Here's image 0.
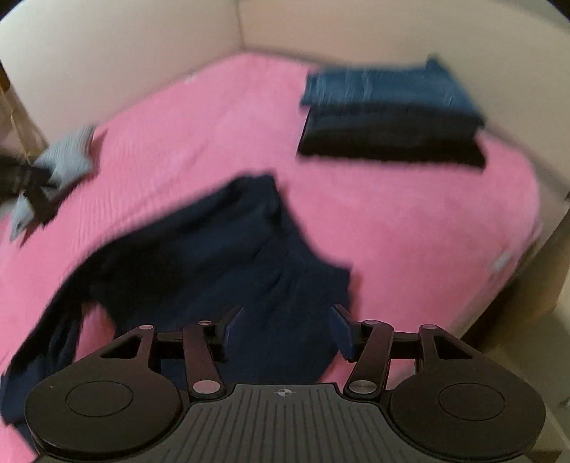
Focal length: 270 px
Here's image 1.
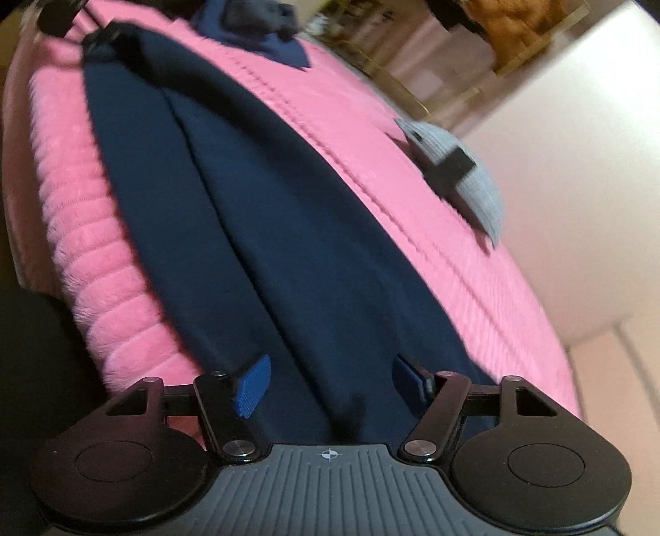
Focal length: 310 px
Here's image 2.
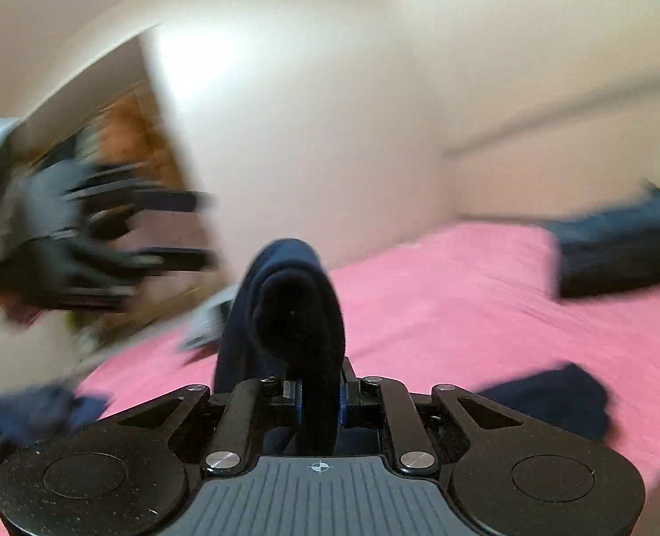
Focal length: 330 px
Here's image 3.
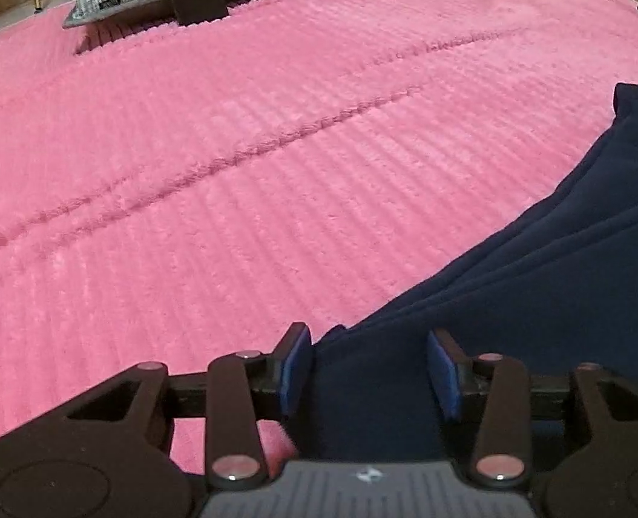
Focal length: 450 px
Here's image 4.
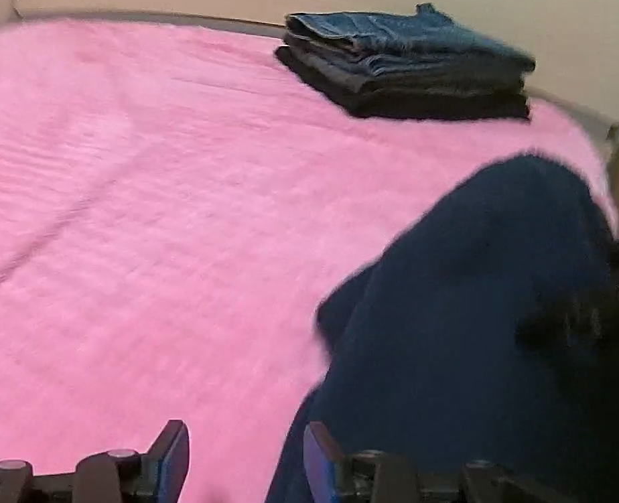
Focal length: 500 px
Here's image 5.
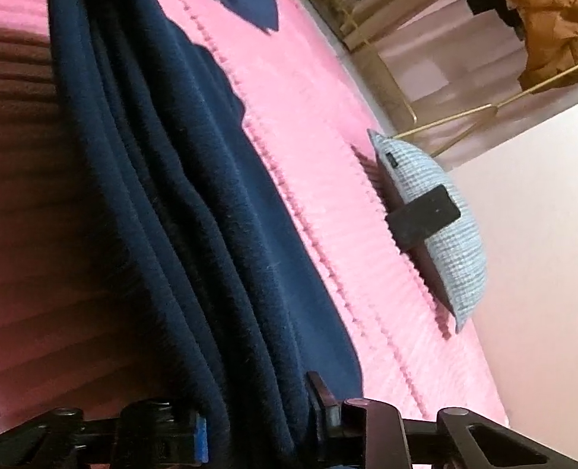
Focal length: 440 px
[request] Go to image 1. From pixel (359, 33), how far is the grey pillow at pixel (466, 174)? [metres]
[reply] approximately 2.170 m
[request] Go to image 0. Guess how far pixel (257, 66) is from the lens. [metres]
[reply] approximately 1.031 m
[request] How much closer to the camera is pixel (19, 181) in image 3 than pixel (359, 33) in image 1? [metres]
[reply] 1.570 m
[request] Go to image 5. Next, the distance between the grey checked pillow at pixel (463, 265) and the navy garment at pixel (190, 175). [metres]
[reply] approximately 0.795 m
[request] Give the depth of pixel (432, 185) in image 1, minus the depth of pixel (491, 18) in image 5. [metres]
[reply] -1.354 m
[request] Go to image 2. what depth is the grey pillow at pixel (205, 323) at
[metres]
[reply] approximately 0.941 m
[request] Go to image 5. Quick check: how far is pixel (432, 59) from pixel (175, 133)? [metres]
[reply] approximately 2.502 m
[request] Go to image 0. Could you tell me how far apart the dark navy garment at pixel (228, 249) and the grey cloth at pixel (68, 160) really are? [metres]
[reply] approximately 0.763 m
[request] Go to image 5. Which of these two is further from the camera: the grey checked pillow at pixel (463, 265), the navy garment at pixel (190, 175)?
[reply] the grey checked pillow
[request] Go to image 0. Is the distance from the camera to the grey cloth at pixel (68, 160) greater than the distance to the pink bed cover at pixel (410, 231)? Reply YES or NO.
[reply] YES
